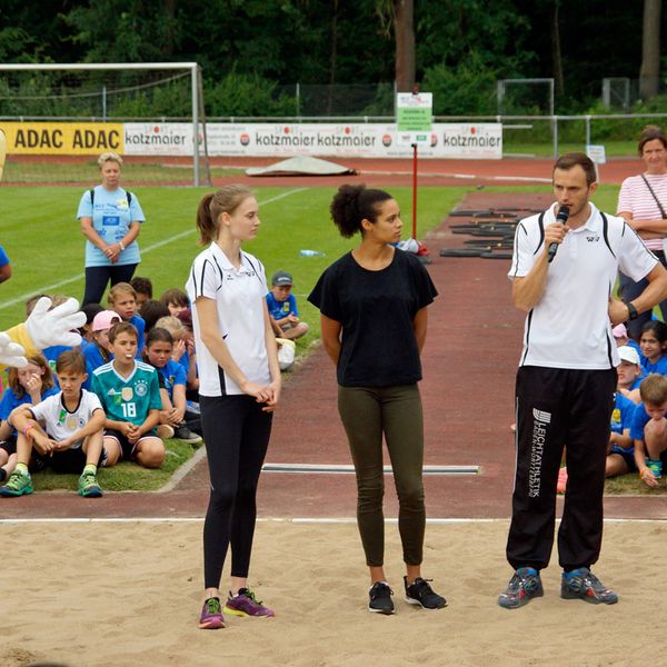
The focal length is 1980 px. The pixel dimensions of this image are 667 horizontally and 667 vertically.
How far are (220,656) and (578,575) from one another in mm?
2097

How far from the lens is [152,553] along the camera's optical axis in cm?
1157

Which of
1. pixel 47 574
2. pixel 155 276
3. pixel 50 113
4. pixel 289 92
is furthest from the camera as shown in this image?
pixel 289 92

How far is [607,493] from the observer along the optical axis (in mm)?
13342

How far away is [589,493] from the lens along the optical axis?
32.9 feet

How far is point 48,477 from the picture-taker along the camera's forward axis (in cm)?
1400

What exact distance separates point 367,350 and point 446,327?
13.6 metres

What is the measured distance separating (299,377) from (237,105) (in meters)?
53.7

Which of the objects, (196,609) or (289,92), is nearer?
(196,609)

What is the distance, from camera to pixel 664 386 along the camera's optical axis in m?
13.0

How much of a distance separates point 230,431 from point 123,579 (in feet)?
5.69

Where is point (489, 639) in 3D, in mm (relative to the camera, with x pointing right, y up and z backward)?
(724, -1419, -9195)

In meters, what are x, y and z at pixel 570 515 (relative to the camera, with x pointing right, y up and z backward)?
(1.21, -0.93, -10.13)

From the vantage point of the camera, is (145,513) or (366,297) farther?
(145,513)

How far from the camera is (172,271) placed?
2931 cm

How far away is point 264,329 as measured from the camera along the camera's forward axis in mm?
9715

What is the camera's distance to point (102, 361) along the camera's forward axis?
49.7 ft

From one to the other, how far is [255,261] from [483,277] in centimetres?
1936

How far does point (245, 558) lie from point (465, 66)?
71145mm

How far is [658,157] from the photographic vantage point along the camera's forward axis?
14632mm

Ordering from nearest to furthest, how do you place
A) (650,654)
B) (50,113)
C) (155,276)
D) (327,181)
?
1. (650,654)
2. (155,276)
3. (327,181)
4. (50,113)

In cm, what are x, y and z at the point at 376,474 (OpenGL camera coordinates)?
(21, -70, -991)

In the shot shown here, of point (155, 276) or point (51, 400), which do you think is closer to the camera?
point (51, 400)
